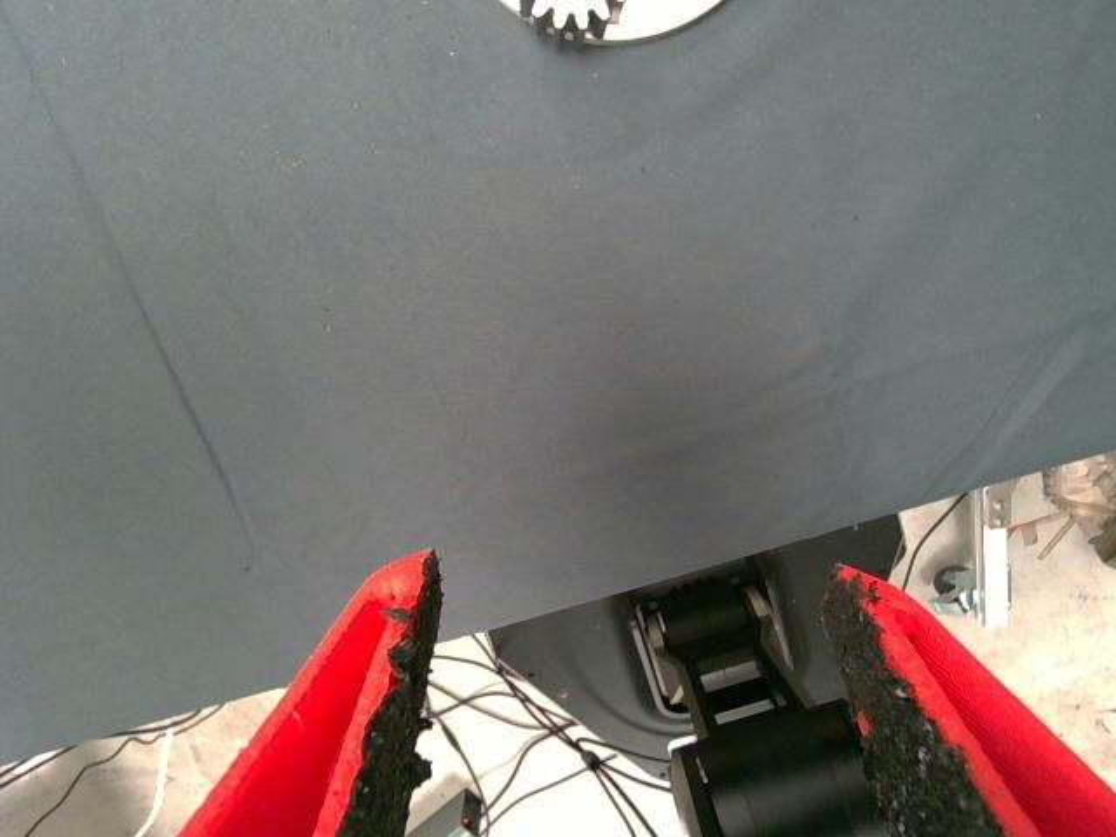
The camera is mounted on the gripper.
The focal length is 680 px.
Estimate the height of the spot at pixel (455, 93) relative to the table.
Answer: 0 millimetres
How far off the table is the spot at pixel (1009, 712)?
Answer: 245 millimetres
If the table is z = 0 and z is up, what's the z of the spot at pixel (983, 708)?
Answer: 243 millimetres
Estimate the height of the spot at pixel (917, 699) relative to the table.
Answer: 242 millimetres
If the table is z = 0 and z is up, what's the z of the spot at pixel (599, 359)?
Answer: 0 millimetres
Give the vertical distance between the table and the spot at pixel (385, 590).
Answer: 226 millimetres
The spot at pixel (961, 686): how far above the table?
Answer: 241 millimetres
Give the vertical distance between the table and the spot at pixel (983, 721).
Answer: 244 millimetres
